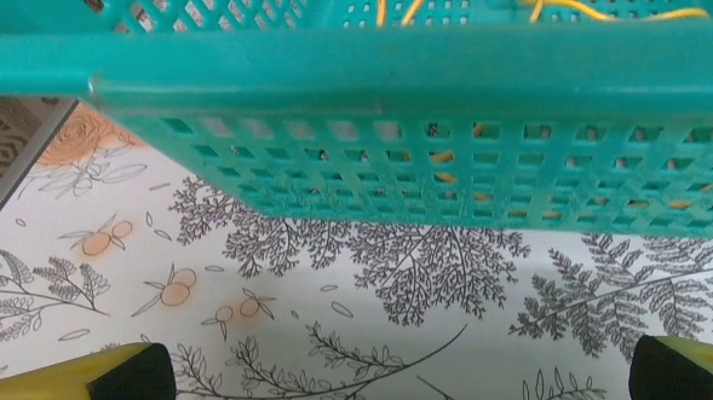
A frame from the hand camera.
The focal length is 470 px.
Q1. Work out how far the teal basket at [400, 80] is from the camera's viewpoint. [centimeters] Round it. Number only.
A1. 7

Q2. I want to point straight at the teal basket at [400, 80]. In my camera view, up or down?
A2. up

